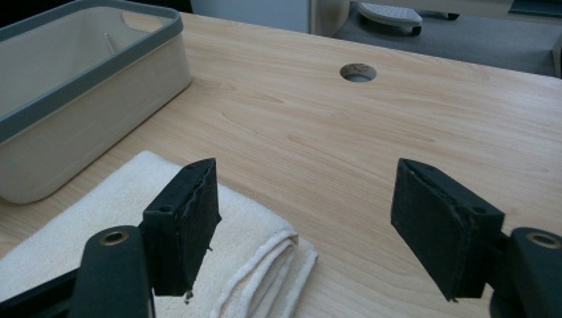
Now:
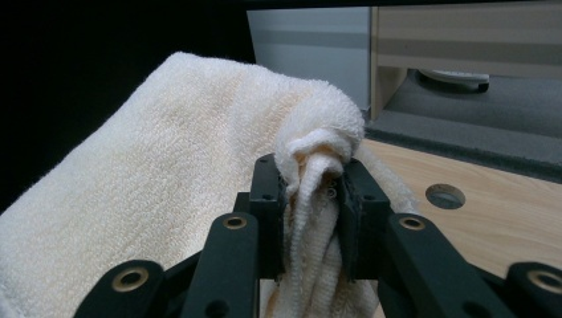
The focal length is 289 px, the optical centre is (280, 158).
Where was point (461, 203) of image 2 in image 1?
[373, 77]
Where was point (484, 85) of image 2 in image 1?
[417, 28]
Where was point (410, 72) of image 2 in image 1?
[352, 10]
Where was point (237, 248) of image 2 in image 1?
on the gripper
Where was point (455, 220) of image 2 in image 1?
[364, 90]
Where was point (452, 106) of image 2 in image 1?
[388, 47]
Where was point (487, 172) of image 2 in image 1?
[399, 54]
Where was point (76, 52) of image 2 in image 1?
out of view
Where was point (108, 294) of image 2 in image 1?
on the gripper
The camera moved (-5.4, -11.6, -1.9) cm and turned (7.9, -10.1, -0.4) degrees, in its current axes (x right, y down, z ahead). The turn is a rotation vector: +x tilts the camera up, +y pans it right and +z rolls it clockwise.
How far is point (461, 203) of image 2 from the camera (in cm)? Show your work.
Match in image 1: (373, 77)
Lens distortion: small
With the camera's turn undone = (373, 77) rotated by (-7.9, 10.1, 0.4) degrees = (430, 115)
Parallax in y = 115 - 203 = -88 px
Pixels from centre = 115 - 158 = -43 px
Depth = (focal length * move down - pixels from centre * move ahead) / parallax = (289 * (-11.6) - (-43) * (-1.9)) / (-88) = (-3352.4 - 81.7) / (-88) = -3434.1 / (-88) = 39.0 cm
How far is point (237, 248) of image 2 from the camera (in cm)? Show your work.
Match in image 1: it moves with the camera, so can't triangulate
Estimated depth: about 6.0 cm
